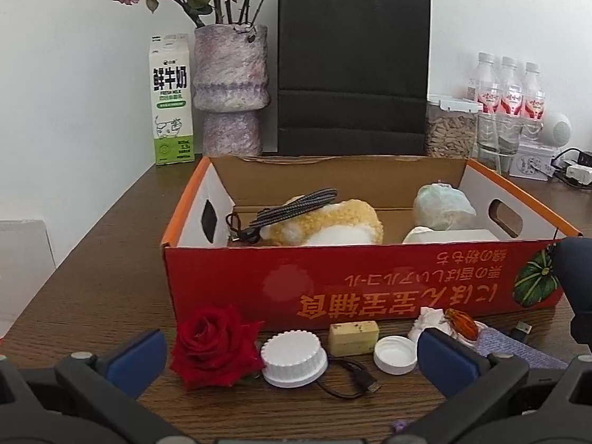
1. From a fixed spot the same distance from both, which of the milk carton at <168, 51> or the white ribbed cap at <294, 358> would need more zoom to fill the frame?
The white ribbed cap
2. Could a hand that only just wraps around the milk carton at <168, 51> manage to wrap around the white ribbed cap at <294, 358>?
Yes
